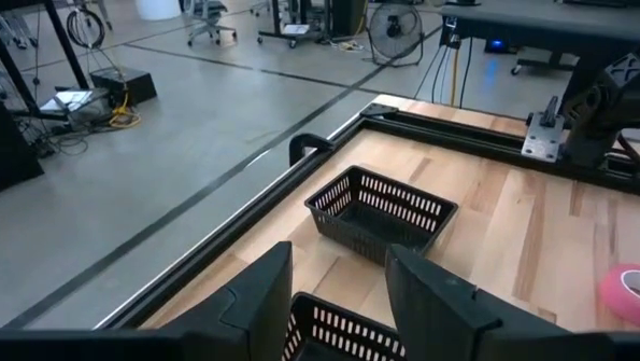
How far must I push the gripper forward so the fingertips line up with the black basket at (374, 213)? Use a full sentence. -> The approach-axis offset between the TCP and the black basket at (374, 213) is 357 millimetres.
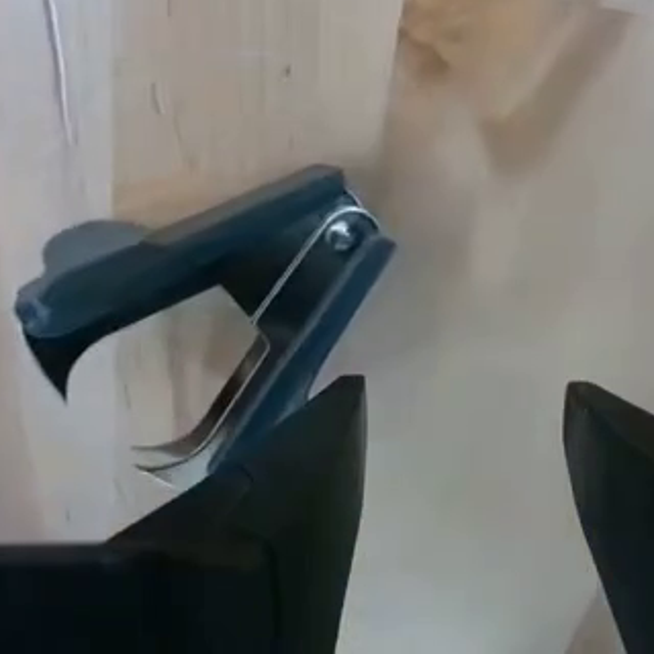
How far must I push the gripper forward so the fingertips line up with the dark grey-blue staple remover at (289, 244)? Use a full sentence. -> The approach-axis offset between the TCP and the dark grey-blue staple remover at (289, 244) is 13 millimetres.
